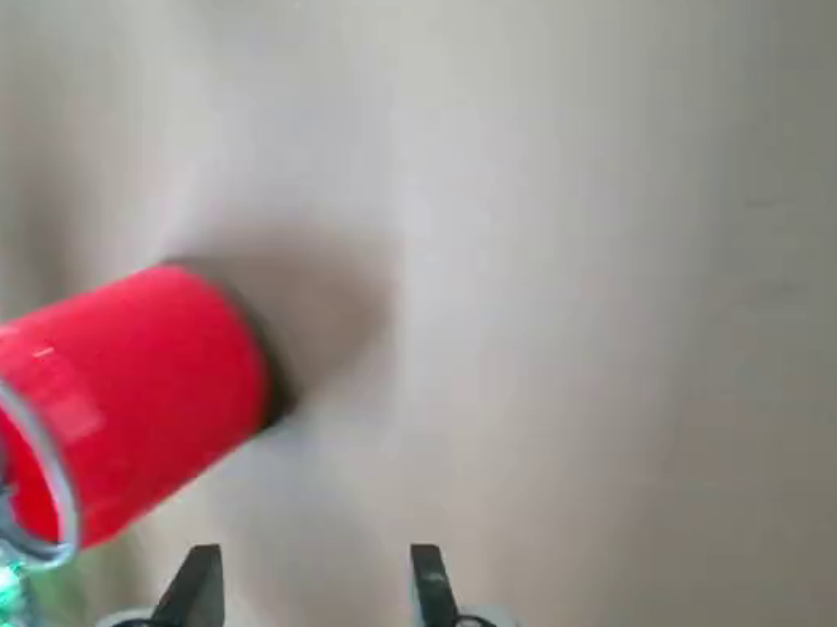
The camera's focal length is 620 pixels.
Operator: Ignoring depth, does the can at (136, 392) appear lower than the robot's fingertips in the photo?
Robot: no
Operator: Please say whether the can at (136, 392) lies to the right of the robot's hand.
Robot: no
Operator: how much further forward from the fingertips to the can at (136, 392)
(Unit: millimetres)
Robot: approx. 275 millimetres
